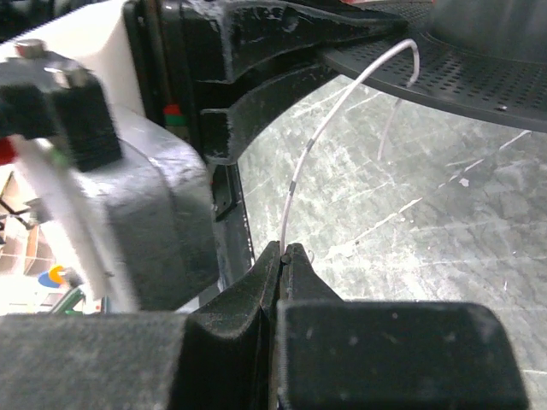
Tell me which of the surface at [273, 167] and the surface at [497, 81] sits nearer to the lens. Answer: The surface at [497, 81].
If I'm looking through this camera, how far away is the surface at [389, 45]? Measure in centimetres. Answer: 15.7 centimetres.
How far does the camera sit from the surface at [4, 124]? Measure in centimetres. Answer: 6.4 centimetres.
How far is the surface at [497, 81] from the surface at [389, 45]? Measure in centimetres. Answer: 5.0 centimetres.
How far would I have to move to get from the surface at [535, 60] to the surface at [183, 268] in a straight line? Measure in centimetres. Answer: 15.3 centimetres.
